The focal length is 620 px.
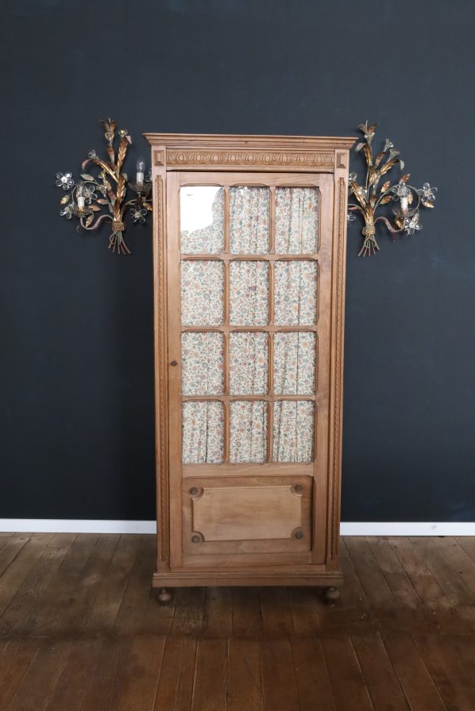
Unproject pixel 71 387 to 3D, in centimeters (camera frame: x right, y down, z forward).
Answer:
(-89, 17, 332)

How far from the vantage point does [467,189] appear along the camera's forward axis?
10.5 feet

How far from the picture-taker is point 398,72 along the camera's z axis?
313 centimetres

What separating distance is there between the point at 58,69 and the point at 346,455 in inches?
98.4

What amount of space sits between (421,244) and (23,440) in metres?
2.36

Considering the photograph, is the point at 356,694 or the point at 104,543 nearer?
the point at 356,694

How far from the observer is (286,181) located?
2500 millimetres

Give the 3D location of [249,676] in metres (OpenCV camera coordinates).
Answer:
(0.04, 1.14, 2.20)

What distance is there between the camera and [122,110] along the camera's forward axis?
3139 millimetres

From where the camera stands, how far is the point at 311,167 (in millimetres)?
2495

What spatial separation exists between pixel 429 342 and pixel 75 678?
2.28 meters

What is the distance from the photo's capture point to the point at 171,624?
8.32ft

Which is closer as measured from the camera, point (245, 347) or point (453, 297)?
point (245, 347)

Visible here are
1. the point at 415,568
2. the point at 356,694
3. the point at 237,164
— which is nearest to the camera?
the point at 356,694

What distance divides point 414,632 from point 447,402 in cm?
129

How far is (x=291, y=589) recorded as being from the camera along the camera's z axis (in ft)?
9.30

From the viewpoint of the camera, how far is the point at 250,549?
8.92 ft

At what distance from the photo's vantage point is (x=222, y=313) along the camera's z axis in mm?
2588

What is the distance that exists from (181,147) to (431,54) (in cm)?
156

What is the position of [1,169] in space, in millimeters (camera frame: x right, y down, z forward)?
(-1208, -953, 3173)

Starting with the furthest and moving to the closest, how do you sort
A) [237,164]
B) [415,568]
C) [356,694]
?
[415,568] → [237,164] → [356,694]

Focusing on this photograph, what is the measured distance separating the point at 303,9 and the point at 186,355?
1.88m

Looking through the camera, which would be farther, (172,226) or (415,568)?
(415,568)
